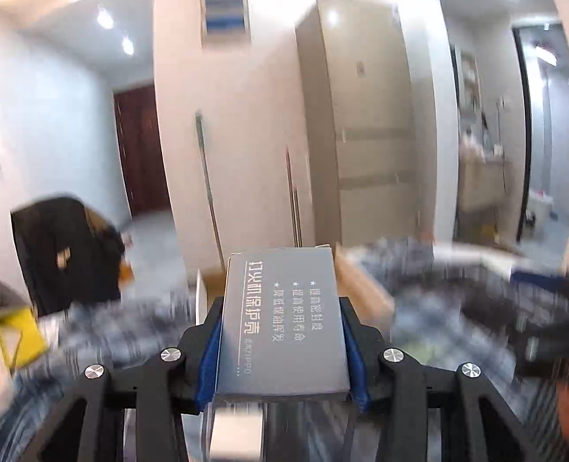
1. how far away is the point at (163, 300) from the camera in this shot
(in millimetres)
Maybe 416 millimetres.
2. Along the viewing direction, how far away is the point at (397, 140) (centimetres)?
I'd say 133.7 centimetres.
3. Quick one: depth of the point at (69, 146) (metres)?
Around 2.076 metres.
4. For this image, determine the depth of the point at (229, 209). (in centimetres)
The depth is 171.7 centimetres.
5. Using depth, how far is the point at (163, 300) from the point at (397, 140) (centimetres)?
About 138.2 centimetres.
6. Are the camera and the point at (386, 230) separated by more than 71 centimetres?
Yes
